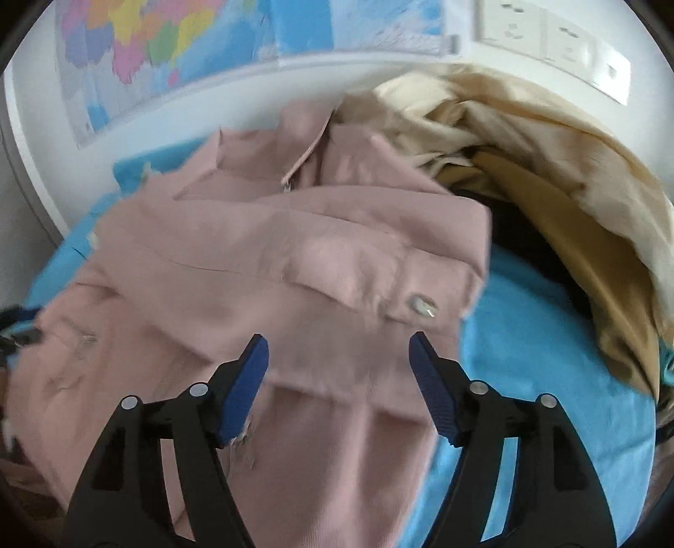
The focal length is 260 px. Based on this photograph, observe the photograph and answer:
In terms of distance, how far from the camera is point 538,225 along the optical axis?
15.3cm

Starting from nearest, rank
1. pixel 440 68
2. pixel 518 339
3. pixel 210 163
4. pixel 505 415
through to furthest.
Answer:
pixel 505 415 < pixel 518 339 < pixel 440 68 < pixel 210 163

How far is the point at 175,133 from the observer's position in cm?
37.8

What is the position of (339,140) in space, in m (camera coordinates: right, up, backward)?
(0.005, 0.120, -0.213)

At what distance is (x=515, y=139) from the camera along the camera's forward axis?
142 mm

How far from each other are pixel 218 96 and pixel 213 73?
0.043m

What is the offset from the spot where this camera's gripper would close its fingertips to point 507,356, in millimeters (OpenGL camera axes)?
(129, -26, -27)

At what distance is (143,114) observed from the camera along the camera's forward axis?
1.107 feet

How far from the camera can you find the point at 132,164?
1.414 ft

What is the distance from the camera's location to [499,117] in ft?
0.473

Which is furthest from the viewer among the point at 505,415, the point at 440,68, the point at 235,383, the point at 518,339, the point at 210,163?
the point at 210,163

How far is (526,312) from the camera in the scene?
6.73 inches

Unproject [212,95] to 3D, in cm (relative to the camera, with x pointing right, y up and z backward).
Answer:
(-19.7, 28.7, -31.3)

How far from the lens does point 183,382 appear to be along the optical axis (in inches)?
6.65

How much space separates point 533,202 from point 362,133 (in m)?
0.152

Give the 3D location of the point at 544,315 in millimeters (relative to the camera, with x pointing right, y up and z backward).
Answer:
(178, -35, -164)

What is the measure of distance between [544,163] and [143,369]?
37.8 centimetres

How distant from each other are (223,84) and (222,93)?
0.054 feet

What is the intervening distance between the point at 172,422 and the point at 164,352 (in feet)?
0.545

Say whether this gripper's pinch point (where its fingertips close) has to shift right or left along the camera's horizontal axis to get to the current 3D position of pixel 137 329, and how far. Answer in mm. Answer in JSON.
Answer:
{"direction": "left", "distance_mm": 193}

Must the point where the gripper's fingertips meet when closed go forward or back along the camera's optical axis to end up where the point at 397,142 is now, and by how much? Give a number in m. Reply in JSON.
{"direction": "forward", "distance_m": 0.056}

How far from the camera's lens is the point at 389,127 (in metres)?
0.184

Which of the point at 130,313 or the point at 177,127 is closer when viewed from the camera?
the point at 130,313

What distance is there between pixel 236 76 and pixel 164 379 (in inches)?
15.71

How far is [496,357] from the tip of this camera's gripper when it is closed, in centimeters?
12.6

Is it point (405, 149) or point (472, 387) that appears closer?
point (472, 387)

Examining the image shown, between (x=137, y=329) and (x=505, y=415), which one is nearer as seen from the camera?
(x=505, y=415)
